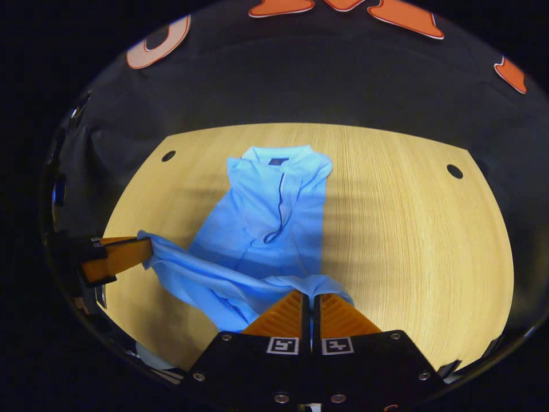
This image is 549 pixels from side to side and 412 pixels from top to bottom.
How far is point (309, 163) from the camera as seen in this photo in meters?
0.328

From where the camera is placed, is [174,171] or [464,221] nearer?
[464,221]

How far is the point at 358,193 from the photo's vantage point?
1.002 feet

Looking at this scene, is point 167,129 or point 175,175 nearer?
point 175,175

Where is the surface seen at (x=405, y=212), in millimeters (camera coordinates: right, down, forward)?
(228, 12, 263)

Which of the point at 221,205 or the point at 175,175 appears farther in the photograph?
the point at 175,175

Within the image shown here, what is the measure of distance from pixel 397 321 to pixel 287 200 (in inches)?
11.15

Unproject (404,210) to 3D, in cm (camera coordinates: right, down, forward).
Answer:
(22.8, 0.8, 26.6)

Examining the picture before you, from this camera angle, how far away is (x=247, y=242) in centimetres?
27.6

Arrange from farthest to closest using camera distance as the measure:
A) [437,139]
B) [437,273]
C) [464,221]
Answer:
[437,139]
[464,221]
[437,273]

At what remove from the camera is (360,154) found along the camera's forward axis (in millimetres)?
371

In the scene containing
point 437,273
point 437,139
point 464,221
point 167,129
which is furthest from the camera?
point 167,129

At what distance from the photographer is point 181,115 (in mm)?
477

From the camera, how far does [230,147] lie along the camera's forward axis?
1.510ft

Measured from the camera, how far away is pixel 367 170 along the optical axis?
1.103 ft

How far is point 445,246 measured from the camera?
0.673ft

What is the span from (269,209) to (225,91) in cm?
37.4

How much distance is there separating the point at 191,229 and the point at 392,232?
1.158 ft

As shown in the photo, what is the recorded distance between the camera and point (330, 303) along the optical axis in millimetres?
107

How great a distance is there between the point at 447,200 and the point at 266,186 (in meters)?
0.381

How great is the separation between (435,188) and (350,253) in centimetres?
26.6

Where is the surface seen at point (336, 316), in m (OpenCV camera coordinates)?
(0.035, 0.077, 0.089)

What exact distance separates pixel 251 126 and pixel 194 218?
14.10 inches
